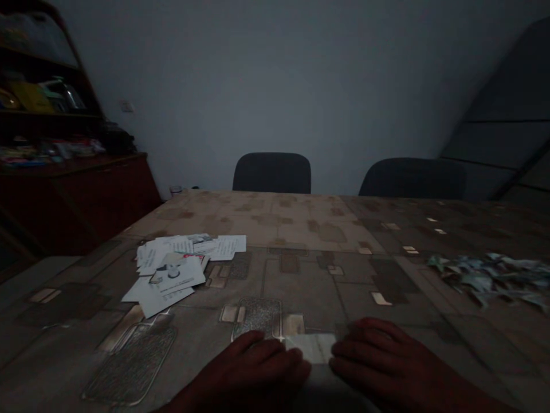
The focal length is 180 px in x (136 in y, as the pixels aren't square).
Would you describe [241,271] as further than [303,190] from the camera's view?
No

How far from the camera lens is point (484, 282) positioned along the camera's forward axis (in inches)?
13.42

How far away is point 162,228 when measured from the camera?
0.465 metres

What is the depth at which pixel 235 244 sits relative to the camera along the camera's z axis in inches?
16.21

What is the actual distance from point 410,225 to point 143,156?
1.899m

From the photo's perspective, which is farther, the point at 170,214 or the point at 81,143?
the point at 81,143

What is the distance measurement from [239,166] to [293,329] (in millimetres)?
861

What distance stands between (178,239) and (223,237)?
100mm

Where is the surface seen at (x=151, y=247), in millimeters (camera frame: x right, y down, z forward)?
(-263, 116, 368)

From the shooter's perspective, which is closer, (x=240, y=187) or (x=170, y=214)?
(x=170, y=214)

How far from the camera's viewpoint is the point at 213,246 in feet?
1.289

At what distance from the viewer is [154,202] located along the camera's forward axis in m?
1.225

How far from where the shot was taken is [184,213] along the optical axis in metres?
0.546

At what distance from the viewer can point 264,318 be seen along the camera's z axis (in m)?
0.263

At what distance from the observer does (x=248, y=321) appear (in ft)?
0.845

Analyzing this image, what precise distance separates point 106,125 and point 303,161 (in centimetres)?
155.0

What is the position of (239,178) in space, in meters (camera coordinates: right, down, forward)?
(-0.190, -0.200, 0.939)

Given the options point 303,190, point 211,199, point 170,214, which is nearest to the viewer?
point 170,214

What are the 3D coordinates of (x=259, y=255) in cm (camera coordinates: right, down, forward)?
(-3.4, 13.8, 38.6)

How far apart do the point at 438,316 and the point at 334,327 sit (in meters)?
0.159

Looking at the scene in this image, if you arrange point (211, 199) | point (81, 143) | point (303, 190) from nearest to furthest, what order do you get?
point (211, 199) < point (303, 190) < point (81, 143)

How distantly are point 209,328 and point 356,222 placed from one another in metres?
0.462

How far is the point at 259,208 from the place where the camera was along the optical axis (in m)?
0.596
